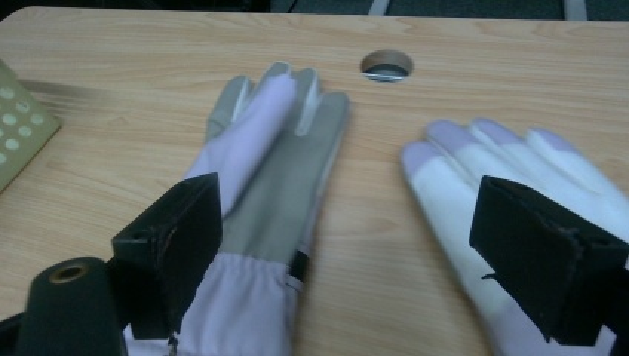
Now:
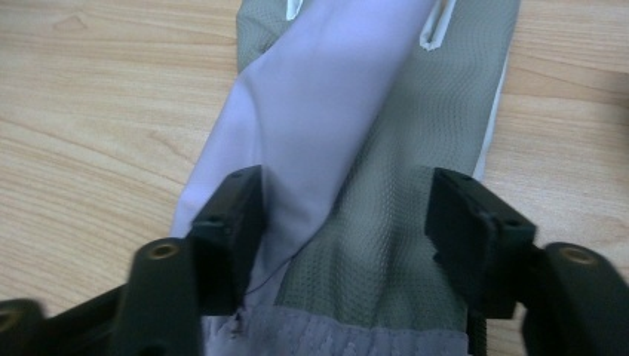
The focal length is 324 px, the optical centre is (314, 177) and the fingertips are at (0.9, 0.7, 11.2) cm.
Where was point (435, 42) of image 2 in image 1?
[303, 132]
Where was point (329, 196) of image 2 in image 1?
[232, 197]
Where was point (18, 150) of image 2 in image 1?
[83, 191]
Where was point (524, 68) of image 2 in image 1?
[358, 145]
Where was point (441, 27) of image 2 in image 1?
[306, 125]
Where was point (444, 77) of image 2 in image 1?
[304, 148]
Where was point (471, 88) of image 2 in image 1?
[316, 153]
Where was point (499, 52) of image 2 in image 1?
[333, 135]
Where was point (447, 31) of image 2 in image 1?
[310, 127]
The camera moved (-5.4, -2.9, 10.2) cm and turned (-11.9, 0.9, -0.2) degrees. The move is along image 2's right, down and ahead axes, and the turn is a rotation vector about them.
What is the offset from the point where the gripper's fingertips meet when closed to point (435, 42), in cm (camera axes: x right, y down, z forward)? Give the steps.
Match in image 1: (303, 132)
Lens distortion: small
Corrected for the turn = (303, 132) rotated by (11.9, -0.9, 0.2) degrees = (297, 60)
Parallax in x = 297 − 435 = -138 px
Pixels from centre = 297 − 314 = -17 px
Depth = (focal length × move right − pixels from centre × move ahead) / parallax = (324 × (-5.4) − (-17) × 10.2) / (-138) = (-1749.6 − (-173.4)) / (-138) = -1576.2 / (-138) = 11.4 cm
Right of the camera = (x − centre x) × depth / focal length = (435 − 314) × 11.4 / 324 = 4.3 cm
Down from the camera = (y − centre y) × depth / focal length = (42 − 177) × 11.4 / 324 = -4.8 cm
From the fingertips = (right, down, depth) − fingertips = (4.3, -4.8, 11.4) − (0.9, 0.7, 11.2) = (3.4, -5.5, 0.2) cm
Between the fingers? no
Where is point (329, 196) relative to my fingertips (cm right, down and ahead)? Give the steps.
Match in image 1: (232, 197)
Lens distortion: small
Corrected for the turn = (232, 197) rotated by (11.9, -0.9, 0.2) degrees = (226, 129)
Parallax in x = 226 − 329 = -103 px
Pixels from centre = 226 − 314 = -88 px
Depth = (focal length × move right − pixels from centre × move ahead) / parallax = (324 × (-5.4) − (-88) × 10.2) / (-103) = (-1749.6 − (-897.6)) / (-103) = -852 / (-103) = 8.3 cm
Right of the camera = (x − centre x) × depth / focal length = (329 − 314) × 8.3 / 324 = 0.4 cm
Down from the camera = (y − centre y) × depth / focal length = (196 − 177) × 8.3 / 324 = 0.5 cm
From the fingertips = (right, down, depth) − fingertips = (0.4, 0.5, 8.3) − (0.9, 0.7, 11.2) = (-0.5, -0.2, -2.9) cm
Between the fingers? maybe
